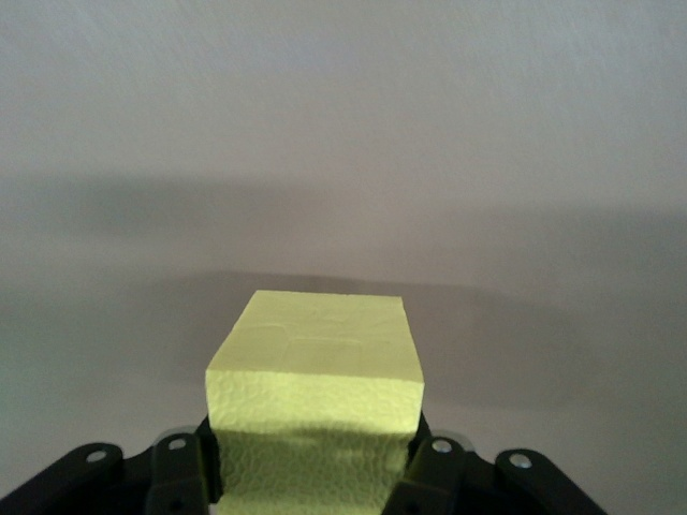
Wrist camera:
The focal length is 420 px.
Of the spot at pixel <47, 209> and the spot at pixel <172, 42>, which lies nearer to the camera?
Answer:
the spot at pixel <172, 42>
how far away is the spot at pixel <405, 426> from the camera in this shot
Answer:
~12.1cm
Say whether the spot at pixel <349, 482> is located less than 17cm from the camera that shot this. Yes or no?
Answer:
yes
How far is the spot at pixel <661, 453> from where the picture was taken?
Answer:
~25.2cm
how far away is the spot at pixel <391, 88> from the camera in this shot
Answer:
~19.2cm
